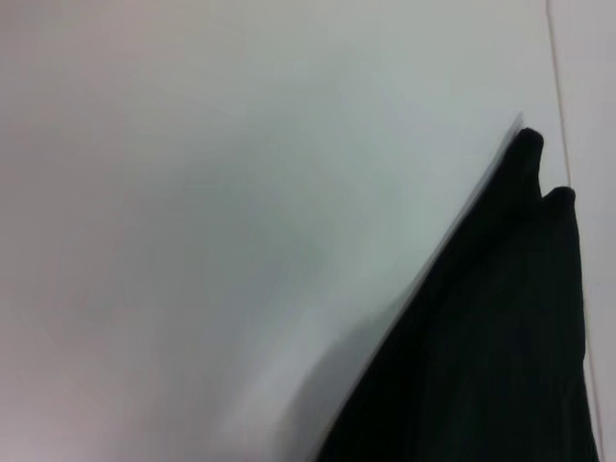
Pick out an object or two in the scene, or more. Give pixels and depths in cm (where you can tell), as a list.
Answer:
- shirt (500, 346)
- pale table (213, 242): 15.0 cm

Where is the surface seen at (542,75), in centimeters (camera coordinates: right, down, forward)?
(12.7, -8.4, 31.3)

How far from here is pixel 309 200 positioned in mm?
178

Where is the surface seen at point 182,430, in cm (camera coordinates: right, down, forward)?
(-3.0, 4.9, 14.8)

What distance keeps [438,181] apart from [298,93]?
90mm

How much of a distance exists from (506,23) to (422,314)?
14.3 centimetres

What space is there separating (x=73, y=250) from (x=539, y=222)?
219mm

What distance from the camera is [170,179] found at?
0.138m

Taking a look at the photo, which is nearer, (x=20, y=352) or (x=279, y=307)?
(x=20, y=352)

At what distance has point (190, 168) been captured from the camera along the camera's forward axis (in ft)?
0.468

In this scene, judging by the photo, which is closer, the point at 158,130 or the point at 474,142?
the point at 158,130

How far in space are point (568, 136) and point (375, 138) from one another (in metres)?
0.202

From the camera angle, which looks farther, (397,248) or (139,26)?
(397,248)

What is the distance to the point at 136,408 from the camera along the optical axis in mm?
138

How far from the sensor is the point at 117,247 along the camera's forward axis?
0.130 meters

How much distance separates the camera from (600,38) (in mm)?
386

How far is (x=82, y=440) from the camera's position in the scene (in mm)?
129

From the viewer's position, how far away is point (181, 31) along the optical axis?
0.449ft
